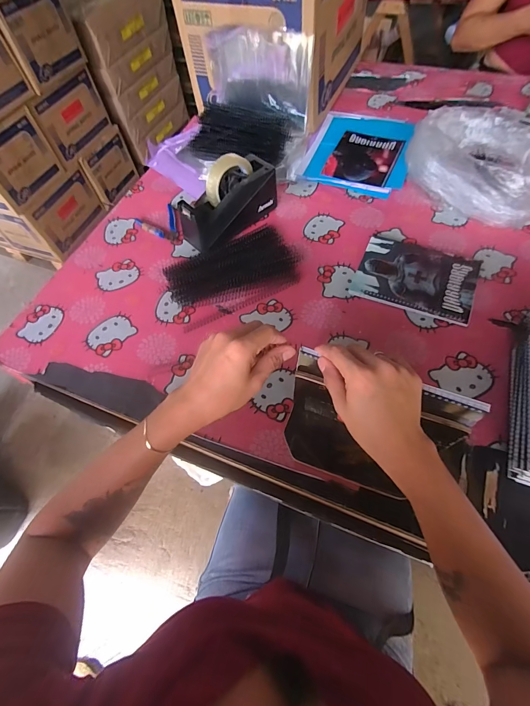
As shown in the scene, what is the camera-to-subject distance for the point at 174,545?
1263 millimetres

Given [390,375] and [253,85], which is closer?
[390,375]

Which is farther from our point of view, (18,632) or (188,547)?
(188,547)

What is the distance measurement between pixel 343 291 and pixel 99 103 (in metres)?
2.09

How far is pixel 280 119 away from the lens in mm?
853

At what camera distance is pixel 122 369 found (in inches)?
22.36

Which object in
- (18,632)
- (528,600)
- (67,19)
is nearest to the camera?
(18,632)

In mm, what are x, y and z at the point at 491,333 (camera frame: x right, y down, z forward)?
(369, -32, 551)

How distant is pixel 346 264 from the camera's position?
0.65 metres

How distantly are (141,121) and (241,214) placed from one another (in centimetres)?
213.2

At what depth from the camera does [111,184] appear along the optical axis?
2094 millimetres

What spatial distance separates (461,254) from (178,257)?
55.5 centimetres

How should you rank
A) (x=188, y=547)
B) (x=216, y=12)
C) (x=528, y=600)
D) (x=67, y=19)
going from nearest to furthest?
1. (x=528, y=600)
2. (x=216, y=12)
3. (x=188, y=547)
4. (x=67, y=19)

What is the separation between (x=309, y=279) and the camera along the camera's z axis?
2.091 feet

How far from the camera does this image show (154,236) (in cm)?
73.0

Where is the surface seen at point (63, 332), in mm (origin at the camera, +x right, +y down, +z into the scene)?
(-372, -37, 625)

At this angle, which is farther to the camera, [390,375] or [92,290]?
[92,290]

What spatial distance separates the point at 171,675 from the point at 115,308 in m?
0.56

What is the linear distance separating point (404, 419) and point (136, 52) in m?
2.65

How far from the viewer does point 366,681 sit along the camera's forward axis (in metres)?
0.23

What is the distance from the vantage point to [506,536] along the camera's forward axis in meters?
0.42

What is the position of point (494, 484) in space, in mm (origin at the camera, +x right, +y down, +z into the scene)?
(302, 173, 445)

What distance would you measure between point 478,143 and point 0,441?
1993 millimetres
